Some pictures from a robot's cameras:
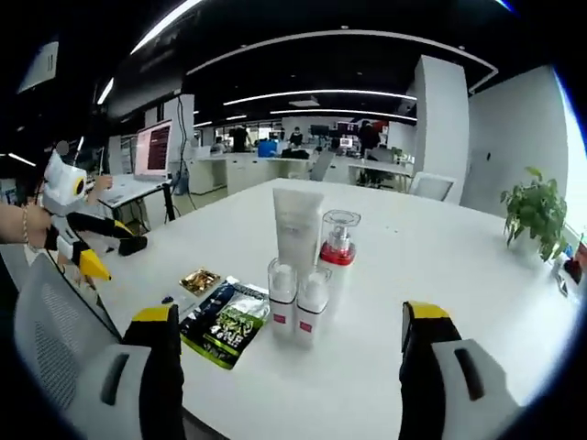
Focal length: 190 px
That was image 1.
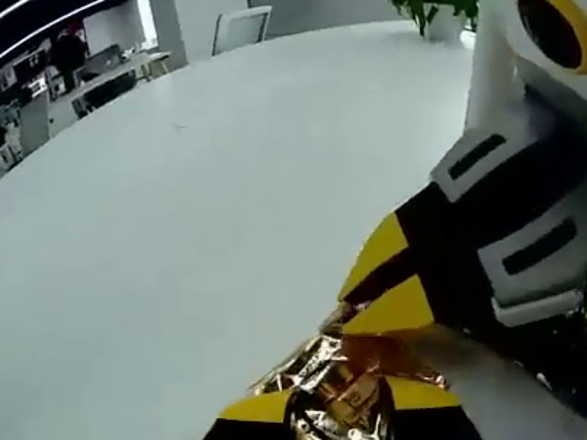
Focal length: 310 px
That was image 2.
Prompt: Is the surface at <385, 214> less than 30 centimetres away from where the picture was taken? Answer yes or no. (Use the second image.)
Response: Yes.

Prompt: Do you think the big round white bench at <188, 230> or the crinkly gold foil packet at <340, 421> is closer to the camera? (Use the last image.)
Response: That's the crinkly gold foil packet.

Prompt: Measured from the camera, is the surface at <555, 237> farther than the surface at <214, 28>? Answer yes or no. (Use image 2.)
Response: No.

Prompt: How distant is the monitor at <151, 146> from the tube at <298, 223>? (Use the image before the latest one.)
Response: 78.4 centimetres or so.

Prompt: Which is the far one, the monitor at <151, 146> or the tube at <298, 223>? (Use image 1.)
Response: The monitor is more distant.

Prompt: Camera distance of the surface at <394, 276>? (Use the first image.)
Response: 34.8 centimetres or so.

